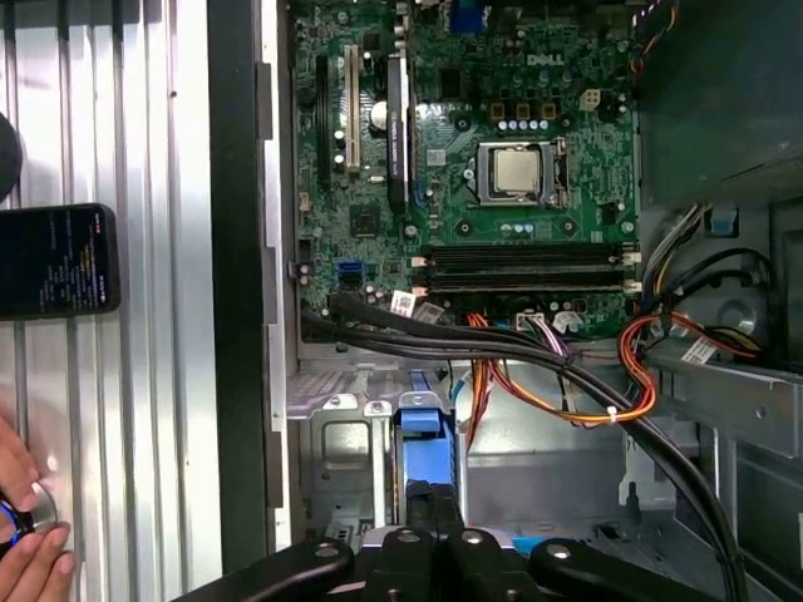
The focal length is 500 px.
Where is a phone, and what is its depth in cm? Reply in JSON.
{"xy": [59, 269], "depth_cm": 35.4}
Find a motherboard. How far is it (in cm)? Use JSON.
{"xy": [467, 128], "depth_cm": 35.5}
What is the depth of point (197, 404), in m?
0.37
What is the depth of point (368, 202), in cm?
35.4
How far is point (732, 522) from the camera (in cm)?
26.0
